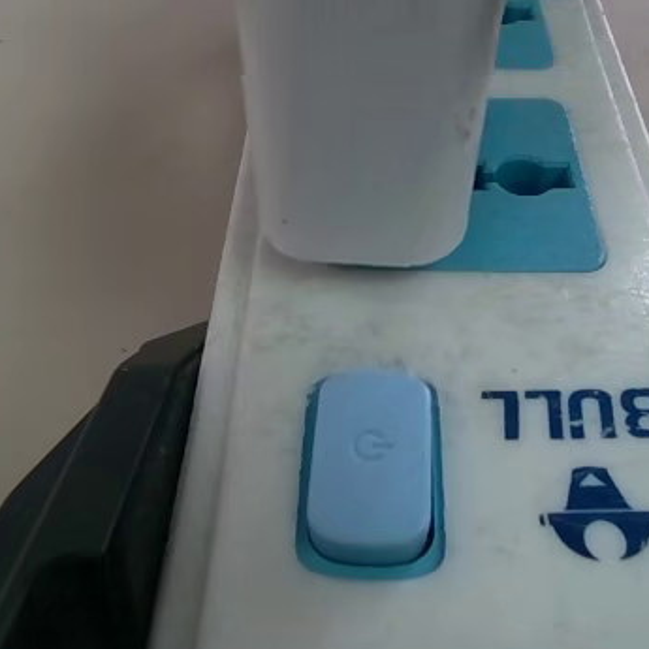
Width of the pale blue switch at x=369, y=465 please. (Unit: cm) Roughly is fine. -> About 1 cm, judging by the image.
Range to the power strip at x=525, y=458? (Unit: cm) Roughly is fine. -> Approximately 7 cm.
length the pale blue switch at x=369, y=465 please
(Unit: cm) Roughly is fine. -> I'd put the pale blue switch at x=369, y=465 at 2 cm.
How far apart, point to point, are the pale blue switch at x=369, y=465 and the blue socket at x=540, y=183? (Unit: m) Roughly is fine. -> Somewhere around 0.05 m.
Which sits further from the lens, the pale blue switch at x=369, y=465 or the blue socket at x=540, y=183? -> The blue socket is more distant.
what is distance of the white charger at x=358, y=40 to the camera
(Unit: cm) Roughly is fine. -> Around 6 cm.
